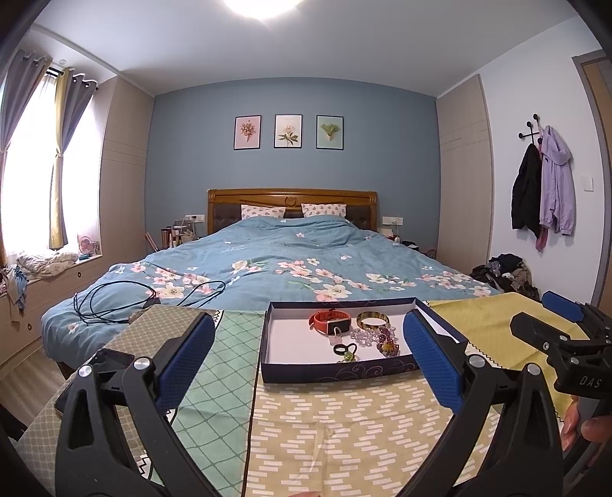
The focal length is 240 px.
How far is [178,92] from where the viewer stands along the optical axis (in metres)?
2.176

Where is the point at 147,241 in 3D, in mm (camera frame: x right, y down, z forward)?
(-1992, -67, 2432)

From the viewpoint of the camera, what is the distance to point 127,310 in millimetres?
547

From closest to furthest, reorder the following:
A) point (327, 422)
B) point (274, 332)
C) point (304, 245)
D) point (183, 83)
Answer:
1. point (327, 422)
2. point (274, 332)
3. point (304, 245)
4. point (183, 83)

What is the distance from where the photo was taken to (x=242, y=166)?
2.387m

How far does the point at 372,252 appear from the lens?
1475mm

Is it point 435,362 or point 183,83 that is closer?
point 435,362

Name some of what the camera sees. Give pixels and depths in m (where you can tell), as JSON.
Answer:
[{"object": "blue floral duvet", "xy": [287, 267], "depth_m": 0.885}, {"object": "red watch", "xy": [329, 320]}, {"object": "dark blue shallow box", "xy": [329, 372], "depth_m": 0.254}, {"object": "gold bangle", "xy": [372, 320]}]

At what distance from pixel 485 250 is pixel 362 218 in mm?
1313

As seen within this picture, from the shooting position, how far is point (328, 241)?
71.64 inches

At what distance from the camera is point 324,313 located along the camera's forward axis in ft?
1.374

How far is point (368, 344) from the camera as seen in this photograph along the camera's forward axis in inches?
13.38

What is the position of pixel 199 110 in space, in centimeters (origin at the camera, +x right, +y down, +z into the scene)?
(-130.1, -161.5, 224.4)

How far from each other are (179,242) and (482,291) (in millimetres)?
2557

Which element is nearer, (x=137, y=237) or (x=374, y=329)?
(x=374, y=329)

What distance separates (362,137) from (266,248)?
1886 millimetres

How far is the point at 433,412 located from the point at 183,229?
2721 millimetres

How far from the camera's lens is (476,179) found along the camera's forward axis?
183.8 cm
